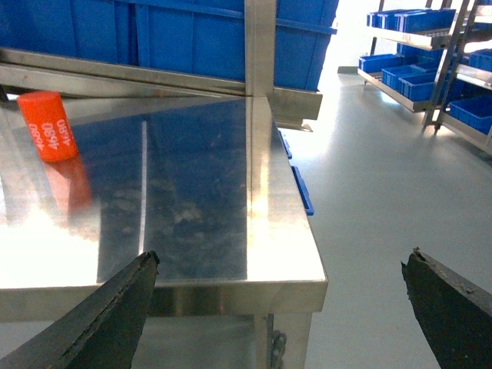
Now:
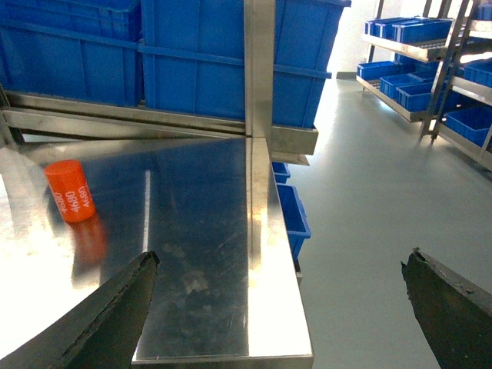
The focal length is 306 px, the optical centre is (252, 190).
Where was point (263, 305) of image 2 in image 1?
[265, 233]
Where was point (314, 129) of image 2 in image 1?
[317, 92]
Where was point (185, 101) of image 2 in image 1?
[181, 60]
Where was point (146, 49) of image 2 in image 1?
[139, 1]
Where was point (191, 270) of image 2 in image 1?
[182, 201]
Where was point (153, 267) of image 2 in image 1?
on the gripper
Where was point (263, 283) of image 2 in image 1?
[265, 213]
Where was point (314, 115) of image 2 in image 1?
[318, 80]
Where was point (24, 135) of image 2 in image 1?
[8, 95]
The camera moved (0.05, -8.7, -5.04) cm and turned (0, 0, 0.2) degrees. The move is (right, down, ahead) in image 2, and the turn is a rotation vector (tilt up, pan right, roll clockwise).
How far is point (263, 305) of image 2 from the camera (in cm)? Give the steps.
Same point in image 1: (265, 233)
Lens distortion: small
Without the rotation = (265, 233) rotated by (0, 0, -0.2) degrees = (265, 233)
Disparity in y = 233 − 305 = -72 px
Pixels from centre = 233 − 190 = 43 px
Depth = (focal length × move down − pixels from centre × move ahead) ÷ disparity = (306 × (-8.7) − 43 × (-5.04)) ÷ (-72) = (-2662.2 − (-216.72)) ÷ (-72) = -2445.48 ÷ (-72) = 34.0 cm
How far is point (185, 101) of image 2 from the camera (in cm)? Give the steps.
Same point in image 1: (181, 60)
Lens distortion: small
Without the rotation = (181, 60) rotated by (0, 0, -0.2) degrees = (181, 60)
Disparity in y = 60 − 101 = -41 px
Pixels from centre = 60 − 190 = -130 px
Depth = (focal length × move down − pixels from centre × move ahead) ÷ disparity = (306 × (-8.7) − (-130) × (-5.04)) ÷ (-41) = (-2662.2 − 655.2) ÷ (-41) = -3317.4 ÷ (-41) = 80.9 cm
